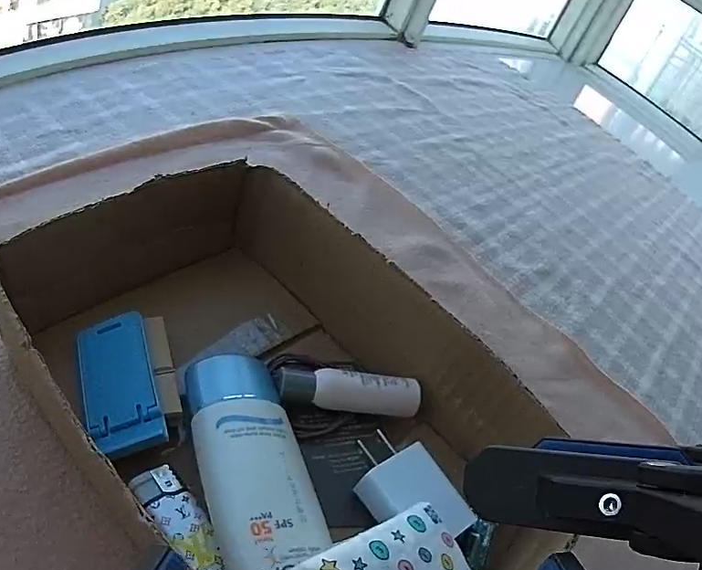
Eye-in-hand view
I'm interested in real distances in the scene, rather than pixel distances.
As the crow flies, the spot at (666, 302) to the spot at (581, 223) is 12.6 cm.
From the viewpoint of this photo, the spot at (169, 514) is 20.4 cm away.
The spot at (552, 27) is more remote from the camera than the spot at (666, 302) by 79.8 cm.
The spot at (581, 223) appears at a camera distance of 58.1 cm.
